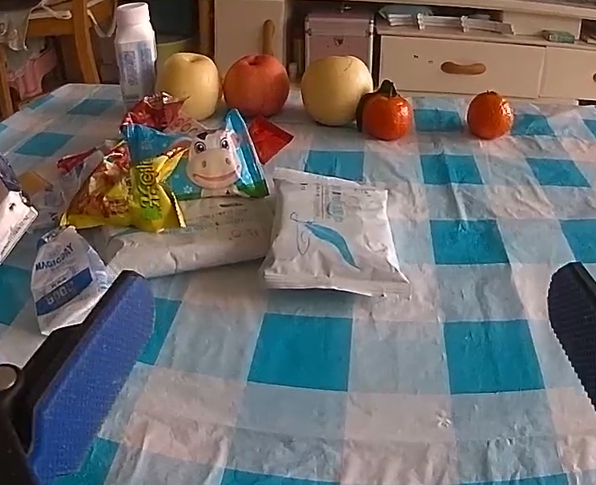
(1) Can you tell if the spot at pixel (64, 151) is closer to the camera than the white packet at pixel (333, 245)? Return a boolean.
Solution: false
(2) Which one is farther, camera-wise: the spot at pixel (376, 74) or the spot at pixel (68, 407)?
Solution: the spot at pixel (376, 74)
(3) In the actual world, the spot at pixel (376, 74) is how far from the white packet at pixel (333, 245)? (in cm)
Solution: about 131.7 cm
